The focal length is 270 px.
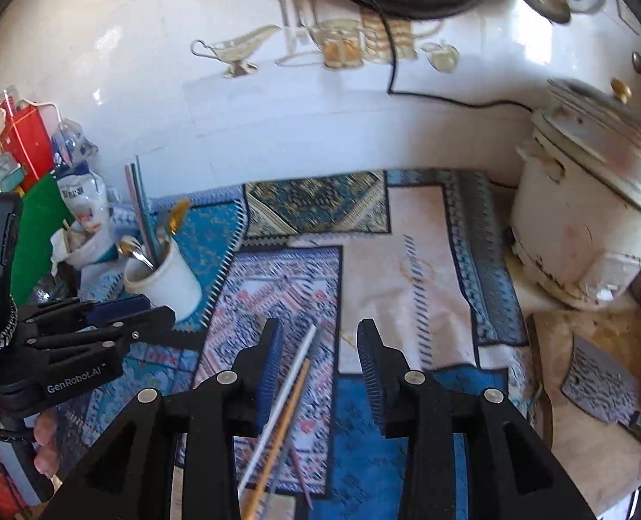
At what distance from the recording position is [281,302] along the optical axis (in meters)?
0.34

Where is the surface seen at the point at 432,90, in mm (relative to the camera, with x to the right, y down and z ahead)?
(157, -237, 296)

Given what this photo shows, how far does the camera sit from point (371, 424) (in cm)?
22.5

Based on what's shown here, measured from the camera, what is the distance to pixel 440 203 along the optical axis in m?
0.39

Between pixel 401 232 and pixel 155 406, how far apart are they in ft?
1.28

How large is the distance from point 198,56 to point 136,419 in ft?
1.39

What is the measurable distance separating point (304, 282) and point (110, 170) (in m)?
0.48

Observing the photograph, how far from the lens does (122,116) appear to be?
33.2cm

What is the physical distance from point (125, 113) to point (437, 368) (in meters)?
0.61

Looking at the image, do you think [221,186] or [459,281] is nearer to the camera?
[459,281]

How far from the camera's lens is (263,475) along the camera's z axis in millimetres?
191

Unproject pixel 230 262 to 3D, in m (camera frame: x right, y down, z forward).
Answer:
(-0.141, 0.004, 0.405)

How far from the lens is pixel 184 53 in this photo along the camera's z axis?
0.27m

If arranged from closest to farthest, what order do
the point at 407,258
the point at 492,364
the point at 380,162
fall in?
the point at 492,364 → the point at 407,258 → the point at 380,162

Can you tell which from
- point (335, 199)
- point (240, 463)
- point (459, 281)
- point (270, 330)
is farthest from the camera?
point (335, 199)

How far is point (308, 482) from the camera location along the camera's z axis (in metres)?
0.19

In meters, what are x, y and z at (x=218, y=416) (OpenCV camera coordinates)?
(-0.028, 0.043, 0.060)

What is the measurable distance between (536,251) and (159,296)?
49.5 centimetres

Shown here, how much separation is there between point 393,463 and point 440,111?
441 millimetres

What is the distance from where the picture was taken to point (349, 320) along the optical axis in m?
0.31

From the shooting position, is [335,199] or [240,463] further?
[335,199]

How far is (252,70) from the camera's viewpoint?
0.972 feet

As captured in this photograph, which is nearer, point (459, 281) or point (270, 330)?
point (270, 330)
